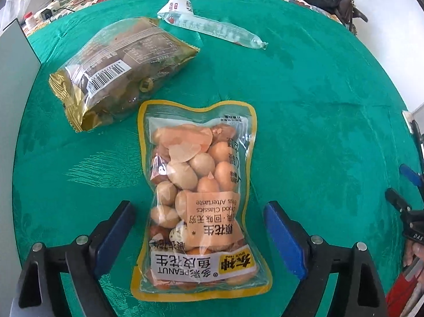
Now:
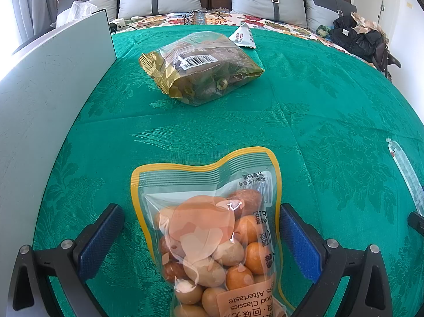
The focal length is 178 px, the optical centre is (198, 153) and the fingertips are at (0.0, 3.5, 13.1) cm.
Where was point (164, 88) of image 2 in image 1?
[76, 124]
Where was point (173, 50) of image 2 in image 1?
[79, 64]
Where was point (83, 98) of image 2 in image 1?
[14, 132]
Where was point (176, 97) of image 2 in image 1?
[94, 127]
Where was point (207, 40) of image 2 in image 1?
[120, 35]
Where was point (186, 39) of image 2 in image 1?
[96, 38]
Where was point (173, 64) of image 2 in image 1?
[80, 87]
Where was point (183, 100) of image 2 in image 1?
[104, 122]
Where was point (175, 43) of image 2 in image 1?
[85, 48]
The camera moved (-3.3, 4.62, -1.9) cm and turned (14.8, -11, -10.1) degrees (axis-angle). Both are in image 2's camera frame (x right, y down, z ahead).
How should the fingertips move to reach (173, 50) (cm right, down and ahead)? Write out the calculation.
In image 1: (79, 64)
Lens distortion: too large to triangulate
Estimated depth ~ 14.6 cm
Right of the camera ~ -2.4 cm
Down from the camera ~ -9.8 cm
Offset = (right, down, depth) - fingertips = (-2.4, -9.8, 14.6) - (0.0, 3.5, 13.1) = (-2.4, -13.3, 1.5) cm
Is that point where the fingertips would close? no
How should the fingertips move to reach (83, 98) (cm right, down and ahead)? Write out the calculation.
In image 1: (14, 132)
Lens distortion: too large to triangulate
Estimated depth ~ 17.6 cm
Right of the camera ~ -14.0 cm
Down from the camera ~ -6.8 cm
Offset = (right, down, depth) - fingertips = (-14.0, -6.8, 17.6) - (0.0, 3.5, 13.1) = (-14.0, -10.3, 4.5) cm
Is that point where the fingertips would close? no
